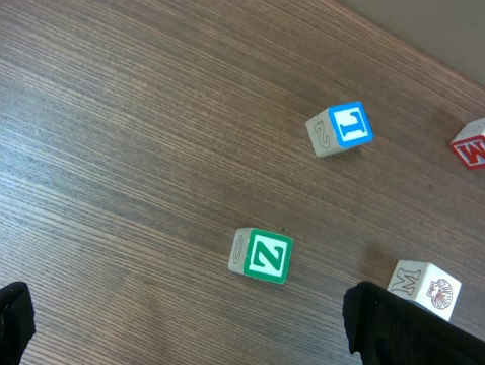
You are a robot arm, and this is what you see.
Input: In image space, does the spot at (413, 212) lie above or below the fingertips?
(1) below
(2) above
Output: (2) above
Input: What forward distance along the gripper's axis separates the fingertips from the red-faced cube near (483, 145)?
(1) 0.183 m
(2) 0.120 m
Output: (1) 0.183 m
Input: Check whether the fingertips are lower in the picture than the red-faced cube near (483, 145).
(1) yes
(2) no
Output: (1) yes
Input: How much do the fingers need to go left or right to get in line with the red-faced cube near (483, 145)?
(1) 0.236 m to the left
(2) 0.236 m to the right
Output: (2) 0.236 m to the right
